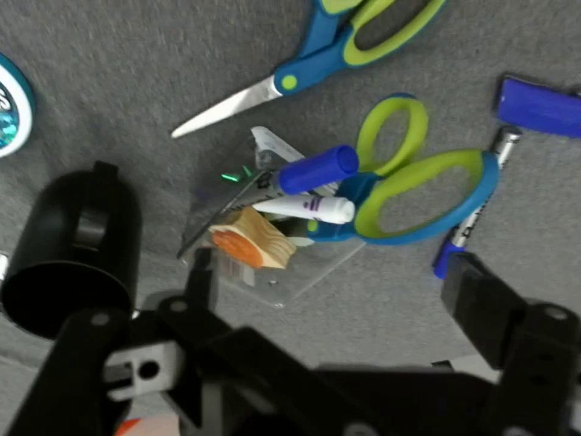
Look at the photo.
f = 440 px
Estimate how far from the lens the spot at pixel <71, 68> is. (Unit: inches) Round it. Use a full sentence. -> From the lens, the spot at pixel <71, 68> is about 11 inches away.
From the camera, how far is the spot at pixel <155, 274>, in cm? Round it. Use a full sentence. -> Along the camera's viewing axis, the spot at pixel <155, 274> is 42 centimeters out.
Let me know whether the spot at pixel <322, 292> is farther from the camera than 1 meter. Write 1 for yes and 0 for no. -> 0
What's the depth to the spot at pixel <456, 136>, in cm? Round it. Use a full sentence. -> The spot at pixel <456, 136> is at a depth of 37 centimeters.
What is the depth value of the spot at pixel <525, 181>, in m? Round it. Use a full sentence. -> The distance between the lens and the spot at pixel <525, 181> is 0.42 meters.
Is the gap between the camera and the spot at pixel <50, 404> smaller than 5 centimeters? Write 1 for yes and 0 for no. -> 0
